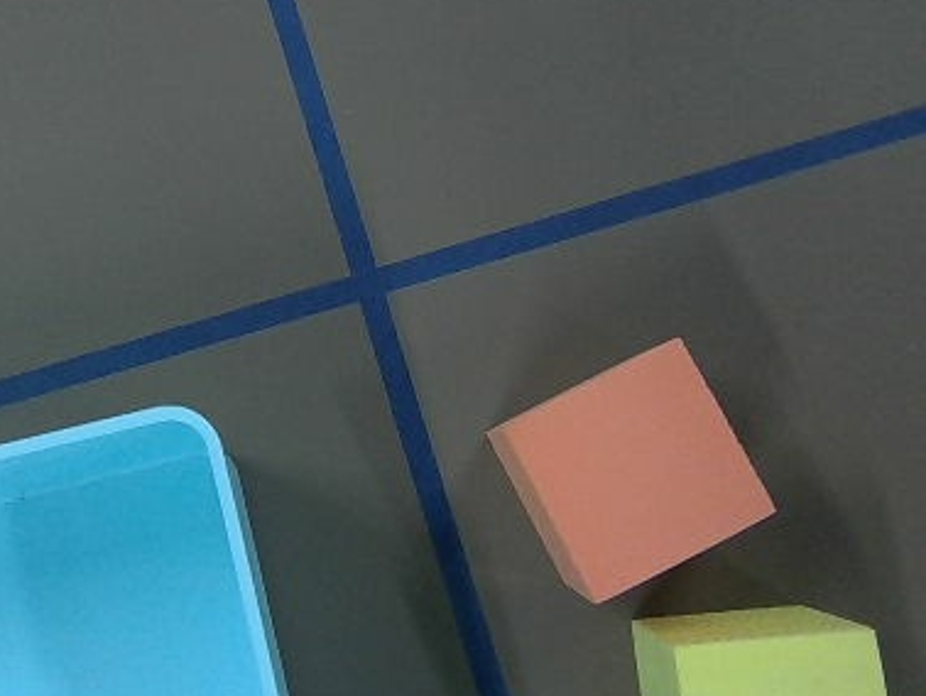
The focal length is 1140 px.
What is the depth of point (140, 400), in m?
0.423
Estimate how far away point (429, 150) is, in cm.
42.8
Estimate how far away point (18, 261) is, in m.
0.432
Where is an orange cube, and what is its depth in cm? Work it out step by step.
Position in the image: (633, 479)
Edge pixels: (585, 382), (679, 563)
Apparent span = sqrt((679 - 585)**2 + (563 - 382)**2) = 204 px
Real span ~ 6.1 cm
Distance from the camera = focal length * real span / apparent span = 1140 * 6.1 / 204 = 34.1 cm
